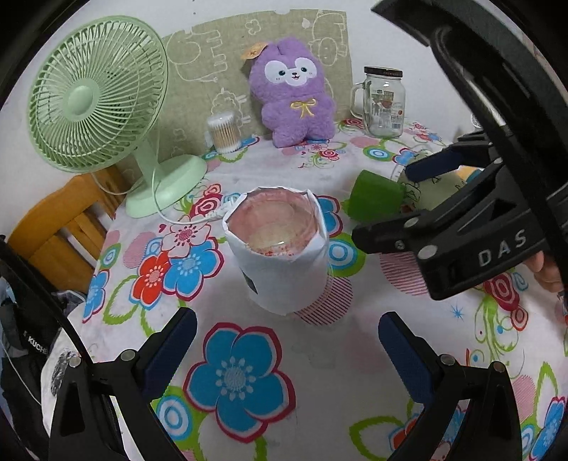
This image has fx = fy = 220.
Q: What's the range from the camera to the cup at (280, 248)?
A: about 12.0 centimetres
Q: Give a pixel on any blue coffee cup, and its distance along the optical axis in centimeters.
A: I can't find the blue coffee cup in this picture.
